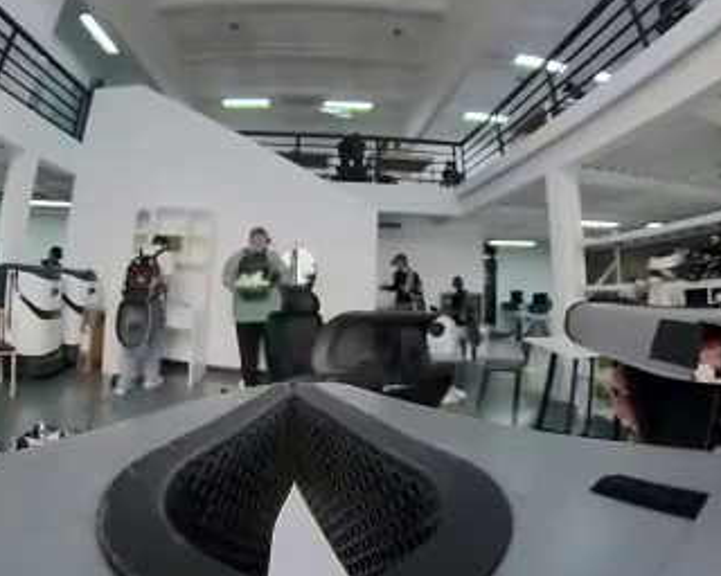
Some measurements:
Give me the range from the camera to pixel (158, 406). Pixel (158, 406) sits about 97.1 inches away.
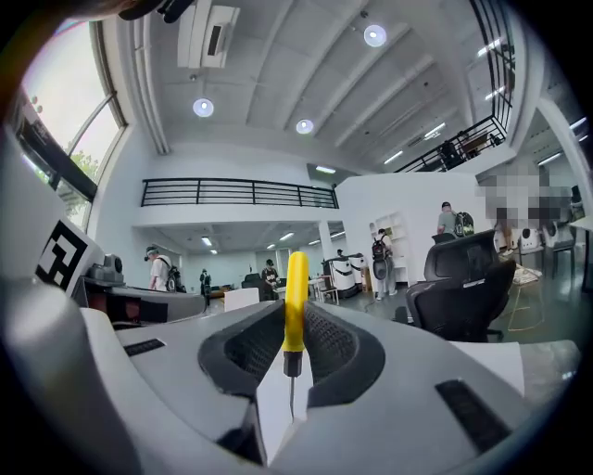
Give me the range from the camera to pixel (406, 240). Pixel (406, 240) sits about 113.5 inches away.
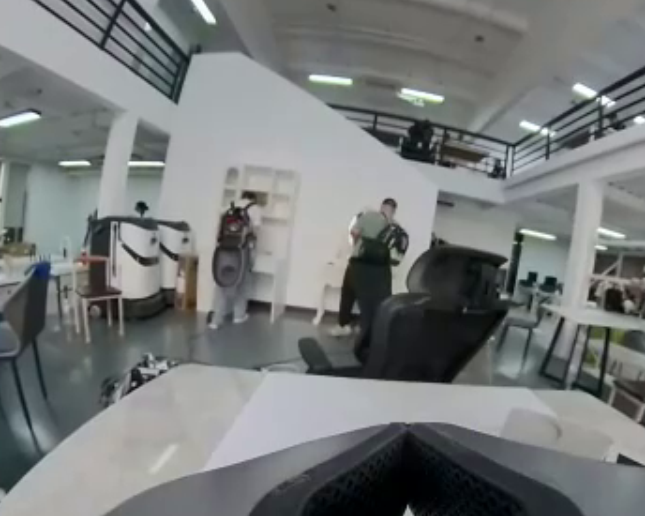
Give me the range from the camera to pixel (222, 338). Pixel (222, 338) sits about 106.5 inches away.
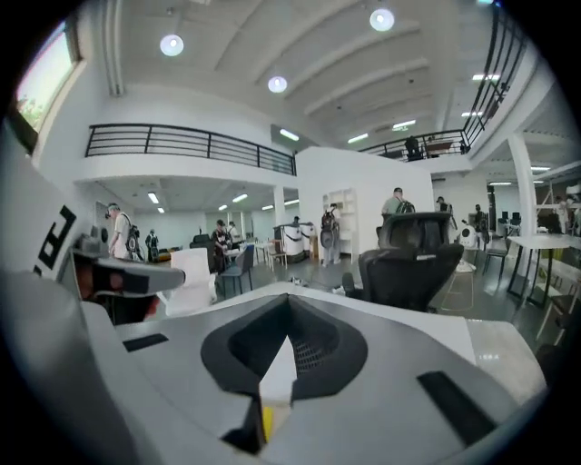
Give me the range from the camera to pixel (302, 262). Pixel (302, 262) sits about 140.0 inches away.
